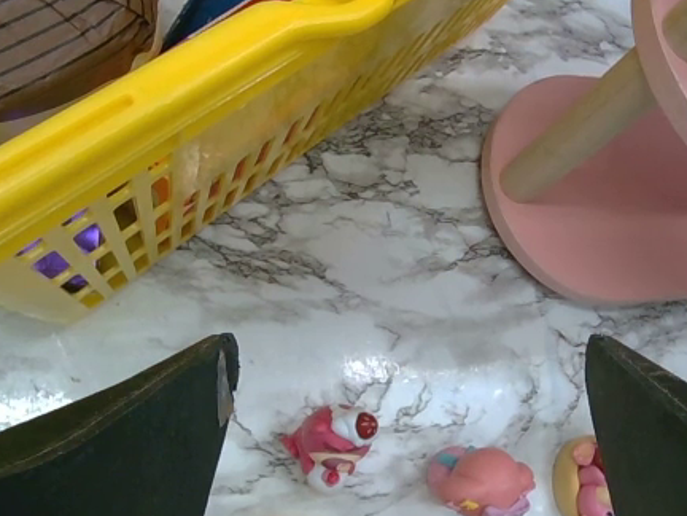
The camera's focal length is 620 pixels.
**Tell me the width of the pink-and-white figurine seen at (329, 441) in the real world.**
37mm

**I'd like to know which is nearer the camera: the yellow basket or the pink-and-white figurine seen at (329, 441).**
The yellow basket

